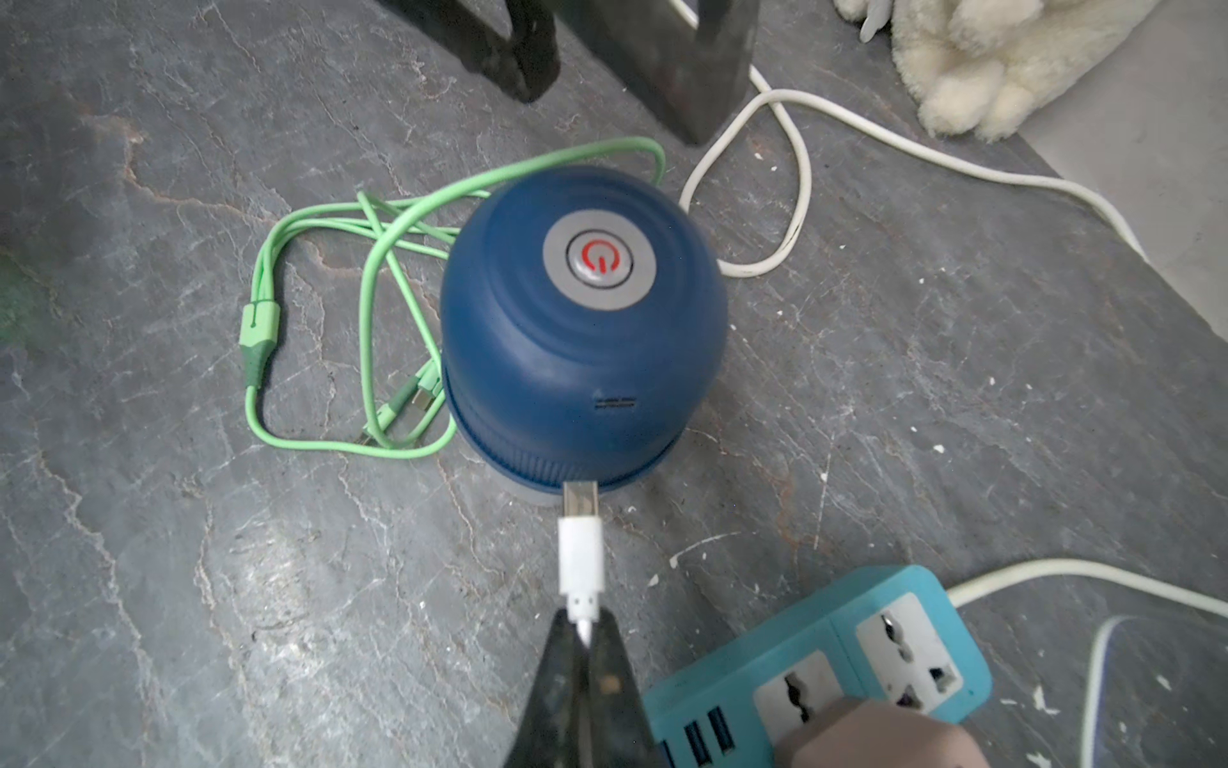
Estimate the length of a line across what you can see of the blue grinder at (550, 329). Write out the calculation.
Real size ~ 7.5 cm
Endpoints: (442, 334), (727, 323)
Size in the image = sqrt((727 - 442)**2 + (334 - 323)**2) = 285 px
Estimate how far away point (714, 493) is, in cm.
21.0
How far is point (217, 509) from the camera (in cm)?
17.4
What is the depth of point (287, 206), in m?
0.23
